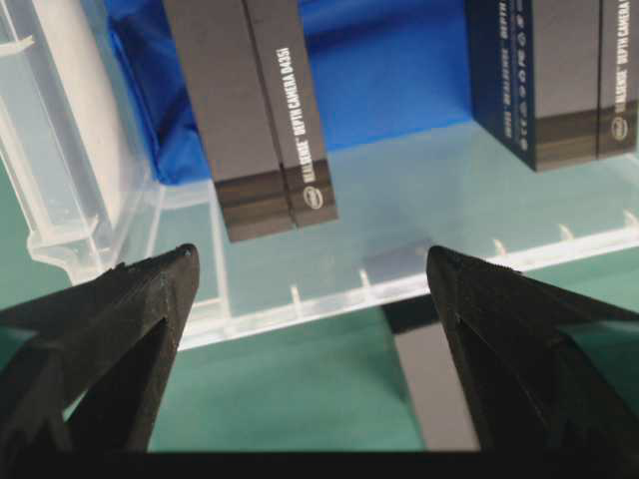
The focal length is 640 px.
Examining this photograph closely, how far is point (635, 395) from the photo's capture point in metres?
0.088

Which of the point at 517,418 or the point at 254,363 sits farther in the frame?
the point at 254,363

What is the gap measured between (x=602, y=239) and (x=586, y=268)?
224 millimetres

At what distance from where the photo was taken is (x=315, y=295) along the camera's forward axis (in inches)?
10.83

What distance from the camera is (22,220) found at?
0.398 metres

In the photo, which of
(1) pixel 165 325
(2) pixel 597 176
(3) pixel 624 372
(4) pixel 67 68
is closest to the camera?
(3) pixel 624 372

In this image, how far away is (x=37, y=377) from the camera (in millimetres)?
89

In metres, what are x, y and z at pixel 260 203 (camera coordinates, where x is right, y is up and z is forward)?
(-0.023, 0.015, 0.295)

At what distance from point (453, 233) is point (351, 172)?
0.283ft

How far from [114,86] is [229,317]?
131 millimetres

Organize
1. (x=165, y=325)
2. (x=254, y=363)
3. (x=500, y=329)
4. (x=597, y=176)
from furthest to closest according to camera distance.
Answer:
(x=254, y=363)
(x=597, y=176)
(x=165, y=325)
(x=500, y=329)

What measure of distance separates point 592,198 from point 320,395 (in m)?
0.268

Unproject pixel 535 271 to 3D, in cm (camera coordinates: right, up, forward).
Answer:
(17.1, -2.8, 47.8)

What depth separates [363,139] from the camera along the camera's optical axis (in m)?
0.391

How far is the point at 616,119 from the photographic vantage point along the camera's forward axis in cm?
30.5

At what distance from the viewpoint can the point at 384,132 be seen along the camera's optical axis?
0.391 metres

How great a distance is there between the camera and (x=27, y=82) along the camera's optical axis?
8.39 inches

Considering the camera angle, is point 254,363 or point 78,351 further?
point 254,363

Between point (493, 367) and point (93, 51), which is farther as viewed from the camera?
point (93, 51)

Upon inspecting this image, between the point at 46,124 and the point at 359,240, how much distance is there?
0.492 feet

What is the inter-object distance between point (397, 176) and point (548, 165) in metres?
0.080

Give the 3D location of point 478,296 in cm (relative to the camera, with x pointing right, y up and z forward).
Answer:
(3.4, -1.3, 12.8)

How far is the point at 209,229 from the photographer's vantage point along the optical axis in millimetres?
332
